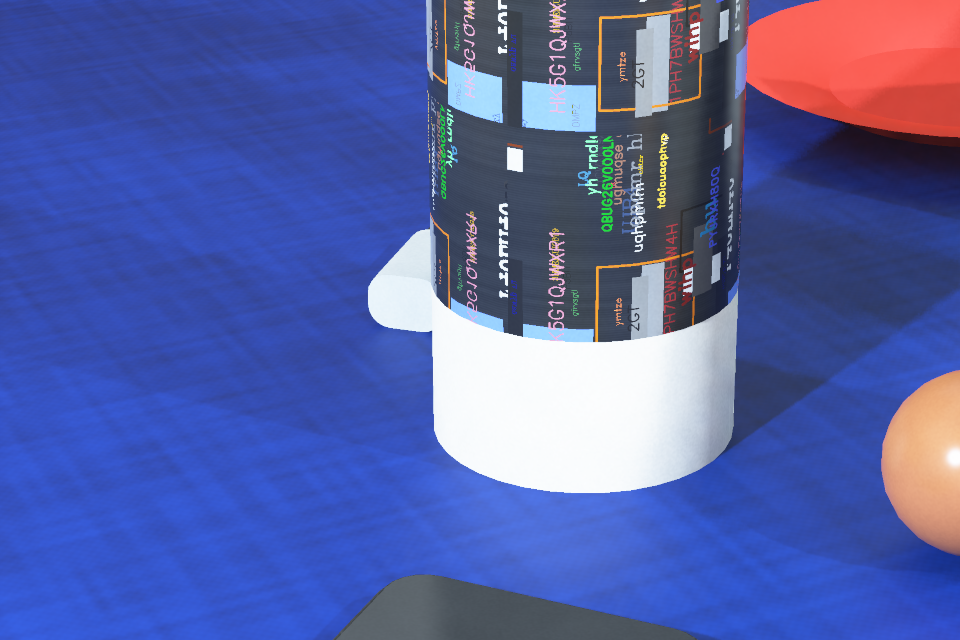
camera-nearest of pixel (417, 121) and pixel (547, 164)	Pixel (547, 164)
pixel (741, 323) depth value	70.2 centimetres
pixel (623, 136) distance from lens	57.6 centimetres
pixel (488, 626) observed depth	54.2 centimetres
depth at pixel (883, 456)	57.9 centimetres
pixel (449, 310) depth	61.5 centimetres
